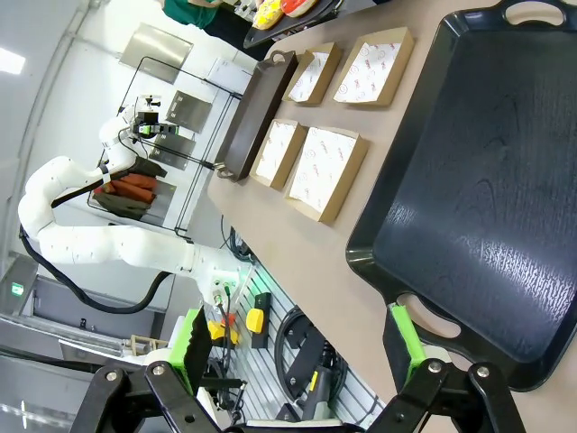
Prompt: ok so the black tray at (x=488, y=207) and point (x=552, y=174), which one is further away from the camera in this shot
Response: The black tray at (x=488, y=207)

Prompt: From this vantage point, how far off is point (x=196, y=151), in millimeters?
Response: 4006 millimeters

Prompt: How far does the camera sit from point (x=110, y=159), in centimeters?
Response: 91.1 centimeters

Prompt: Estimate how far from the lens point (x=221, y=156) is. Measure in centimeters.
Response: 105.8 centimeters

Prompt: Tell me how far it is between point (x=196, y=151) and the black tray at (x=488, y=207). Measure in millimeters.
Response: 4074 millimeters

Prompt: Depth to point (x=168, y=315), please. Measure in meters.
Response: 4.262 meters

